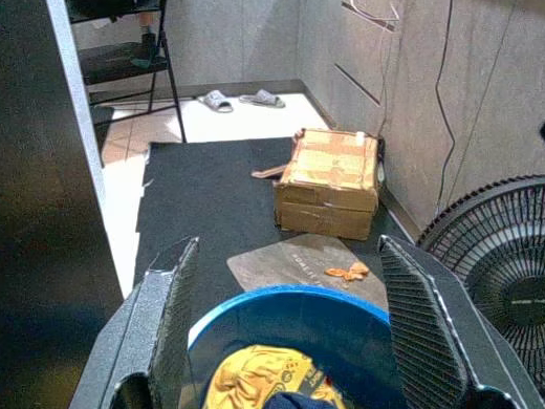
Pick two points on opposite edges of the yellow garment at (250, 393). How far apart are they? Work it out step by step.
Physical span ≈ 16.1 cm
Opposite edges: (202, 408), (322, 372)
Apparent span = √((322 − 202)² + (408 − 372)²) = 125 px
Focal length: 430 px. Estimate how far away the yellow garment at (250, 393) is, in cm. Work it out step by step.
Depth = focal length × physical span ÷ apparent span = 430 × 16.1 ÷ 125 = 55.4 cm
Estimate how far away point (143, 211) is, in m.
1.441
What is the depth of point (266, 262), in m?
1.239
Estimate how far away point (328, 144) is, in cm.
139.7
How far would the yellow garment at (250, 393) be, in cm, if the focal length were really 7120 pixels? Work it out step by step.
Depth = focal length × physical span ÷ apparent span = 7120 × 16.1 ÷ 125 = 917.1 cm
